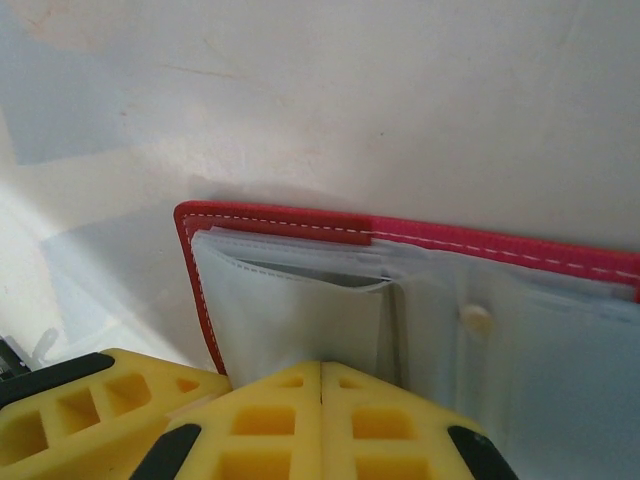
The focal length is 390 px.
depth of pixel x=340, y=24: 2.7 inches.
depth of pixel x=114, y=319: 7.3 inches.
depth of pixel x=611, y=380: 2.4 inches.
